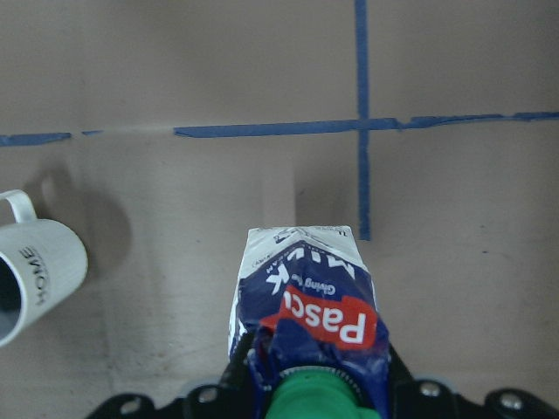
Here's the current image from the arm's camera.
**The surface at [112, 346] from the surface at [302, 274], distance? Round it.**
30 cm or so.

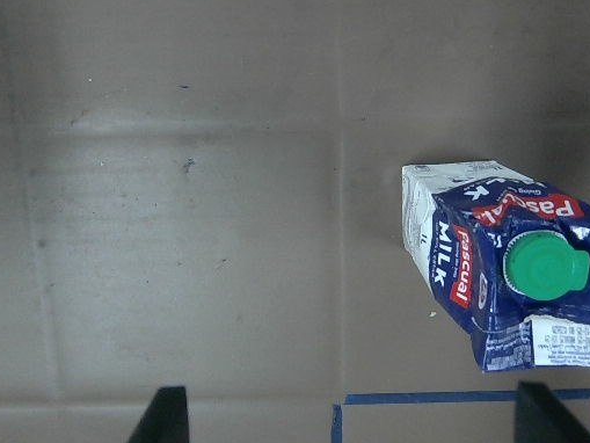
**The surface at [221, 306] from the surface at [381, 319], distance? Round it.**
14 cm or so.

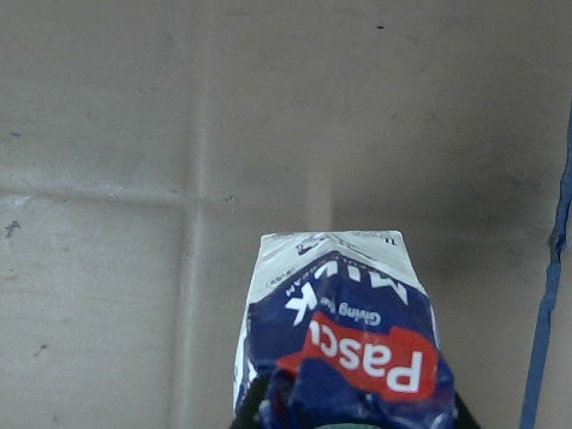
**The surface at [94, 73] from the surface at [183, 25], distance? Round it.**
6 cm or so.

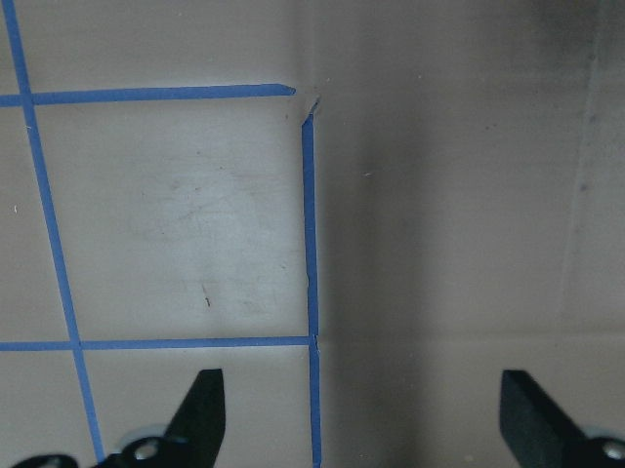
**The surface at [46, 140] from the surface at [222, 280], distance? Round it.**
20 cm or so.

